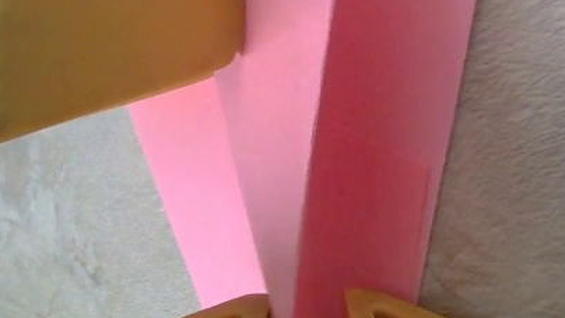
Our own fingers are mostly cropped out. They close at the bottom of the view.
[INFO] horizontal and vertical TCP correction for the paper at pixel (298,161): 0 inches to the left; 1 inch up
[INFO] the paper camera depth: 4 inches
